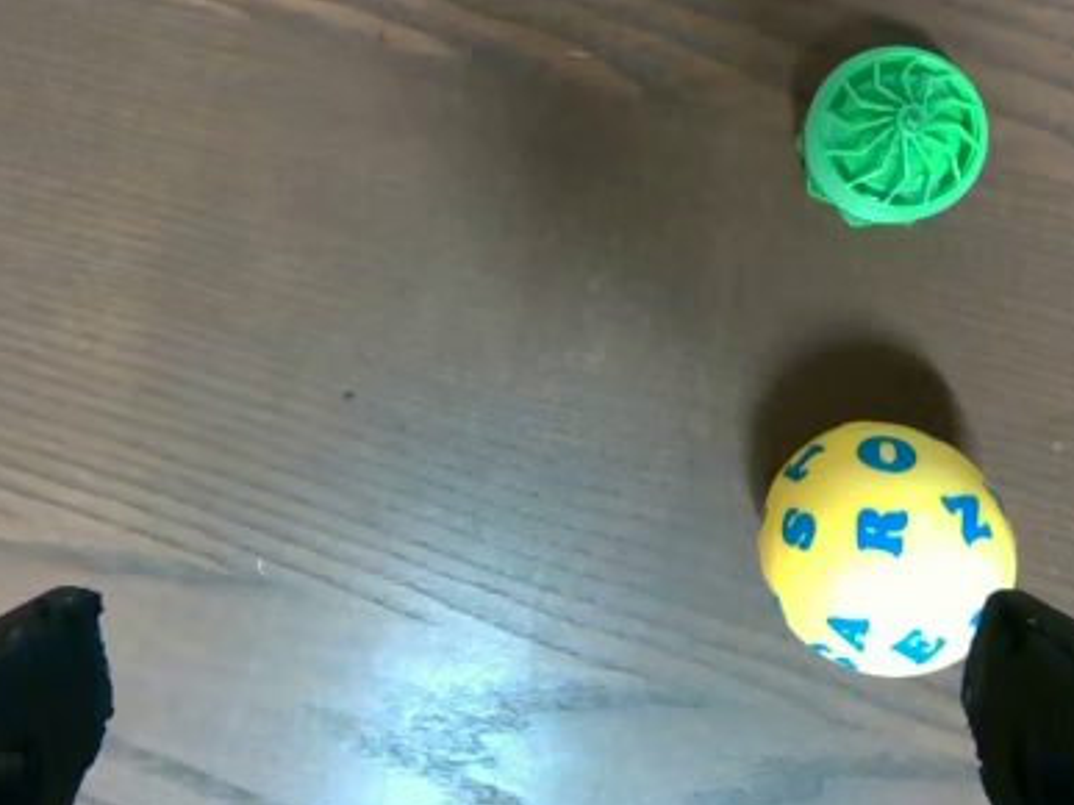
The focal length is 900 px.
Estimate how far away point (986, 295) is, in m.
0.281
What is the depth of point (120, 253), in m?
0.303
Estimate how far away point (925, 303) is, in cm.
28.2
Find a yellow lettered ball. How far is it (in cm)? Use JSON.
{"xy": [883, 542], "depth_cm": 21.8}
